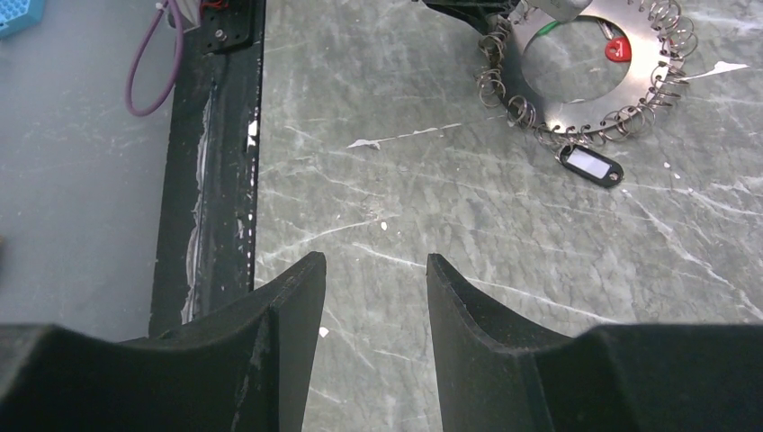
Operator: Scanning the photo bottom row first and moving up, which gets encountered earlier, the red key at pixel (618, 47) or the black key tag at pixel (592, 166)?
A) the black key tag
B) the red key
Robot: A)
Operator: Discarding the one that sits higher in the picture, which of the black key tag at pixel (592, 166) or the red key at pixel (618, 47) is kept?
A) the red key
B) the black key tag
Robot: B)
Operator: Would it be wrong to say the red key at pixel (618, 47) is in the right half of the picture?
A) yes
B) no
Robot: B)
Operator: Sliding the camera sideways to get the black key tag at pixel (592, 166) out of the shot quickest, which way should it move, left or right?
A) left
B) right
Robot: A)
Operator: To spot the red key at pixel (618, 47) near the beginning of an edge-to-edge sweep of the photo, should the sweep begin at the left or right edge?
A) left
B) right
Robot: B)
